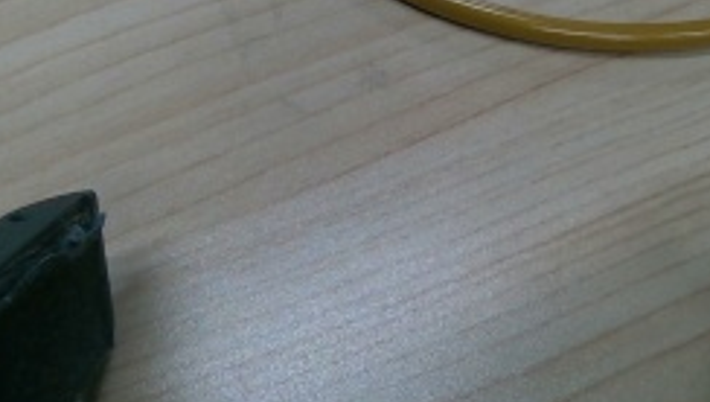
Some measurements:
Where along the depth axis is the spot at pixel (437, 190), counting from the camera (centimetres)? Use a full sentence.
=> The range from the camera to the spot at pixel (437, 190) is 12.5 centimetres.
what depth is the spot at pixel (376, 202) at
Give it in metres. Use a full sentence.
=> Measured from the camera, the spot at pixel (376, 202) is 0.124 metres away.
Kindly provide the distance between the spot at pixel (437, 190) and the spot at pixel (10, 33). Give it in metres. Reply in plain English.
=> Straight-line distance, the spot at pixel (437, 190) to the spot at pixel (10, 33): 0.103 metres.
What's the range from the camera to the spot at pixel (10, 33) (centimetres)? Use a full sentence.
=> The spot at pixel (10, 33) appears at a camera distance of 14.2 centimetres.
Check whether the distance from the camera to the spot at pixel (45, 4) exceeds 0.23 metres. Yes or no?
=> no
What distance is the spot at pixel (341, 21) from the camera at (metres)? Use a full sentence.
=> From the lens, the spot at pixel (341, 21) is about 0.142 metres away.
